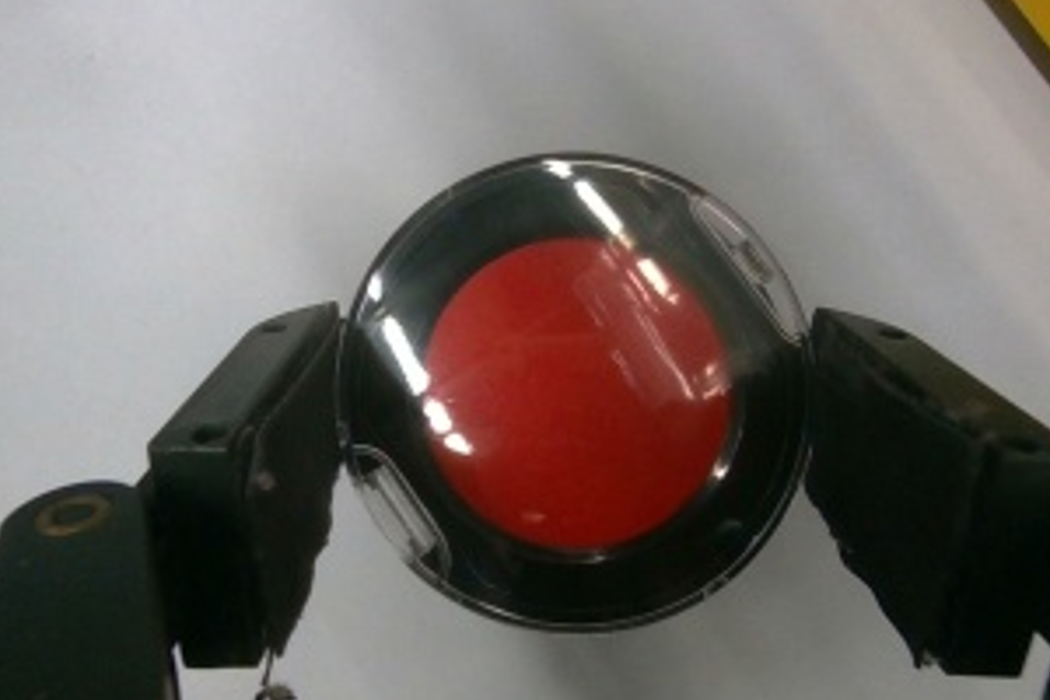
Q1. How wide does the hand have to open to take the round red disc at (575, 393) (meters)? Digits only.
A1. 0.033

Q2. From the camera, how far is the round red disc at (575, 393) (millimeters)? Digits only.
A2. 82

